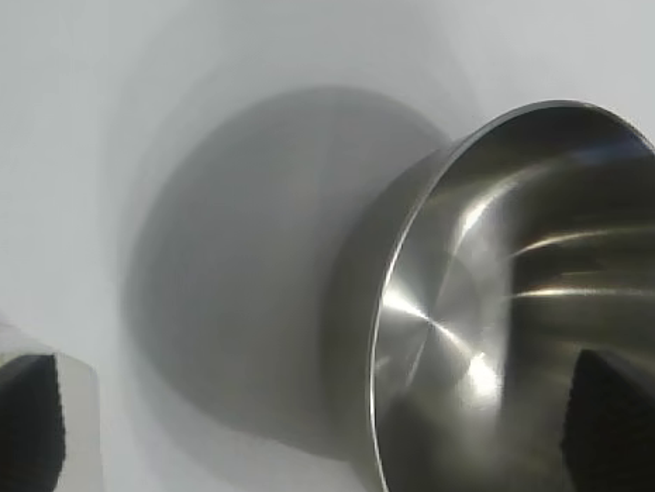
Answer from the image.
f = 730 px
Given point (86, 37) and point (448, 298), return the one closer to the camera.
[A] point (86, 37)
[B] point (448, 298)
A
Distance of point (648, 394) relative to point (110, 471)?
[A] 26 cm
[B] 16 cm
A
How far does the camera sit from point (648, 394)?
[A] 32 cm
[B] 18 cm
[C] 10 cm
C
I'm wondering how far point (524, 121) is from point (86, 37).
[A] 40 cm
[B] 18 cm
B
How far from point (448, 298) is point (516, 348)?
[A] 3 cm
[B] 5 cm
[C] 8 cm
B
